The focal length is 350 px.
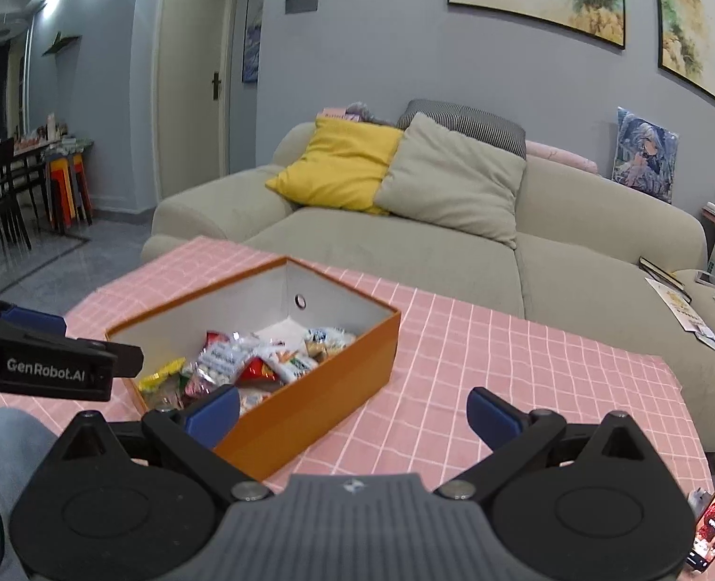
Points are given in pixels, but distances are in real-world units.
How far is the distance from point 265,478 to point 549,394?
1.319 feet

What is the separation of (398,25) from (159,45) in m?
1.647

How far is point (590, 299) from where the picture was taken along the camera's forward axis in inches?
28.32

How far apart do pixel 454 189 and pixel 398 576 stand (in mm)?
1049

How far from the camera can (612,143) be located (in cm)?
109.0

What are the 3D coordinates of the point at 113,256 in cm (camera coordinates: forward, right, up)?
(158.8, -133.5, 20.0)

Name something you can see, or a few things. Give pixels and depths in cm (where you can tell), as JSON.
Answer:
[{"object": "phone", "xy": [713, 520]}, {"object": "pink checked tablecloth", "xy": [501, 365], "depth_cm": 50.0}, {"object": "orange box", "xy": [313, 412], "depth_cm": 33.2}]

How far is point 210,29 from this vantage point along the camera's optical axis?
6.620 feet

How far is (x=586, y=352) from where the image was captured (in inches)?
21.17

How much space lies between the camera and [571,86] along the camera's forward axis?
104.8 centimetres

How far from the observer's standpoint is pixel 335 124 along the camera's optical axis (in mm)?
1197

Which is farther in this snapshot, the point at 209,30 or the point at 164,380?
the point at 209,30

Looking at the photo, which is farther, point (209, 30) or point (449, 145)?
point (209, 30)

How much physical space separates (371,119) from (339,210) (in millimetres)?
540

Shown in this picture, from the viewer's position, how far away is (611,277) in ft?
2.757

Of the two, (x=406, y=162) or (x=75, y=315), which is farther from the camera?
(x=406, y=162)

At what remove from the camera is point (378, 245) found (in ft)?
2.784

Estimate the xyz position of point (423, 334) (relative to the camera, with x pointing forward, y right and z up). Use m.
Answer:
(0.560, 0.107, -0.070)
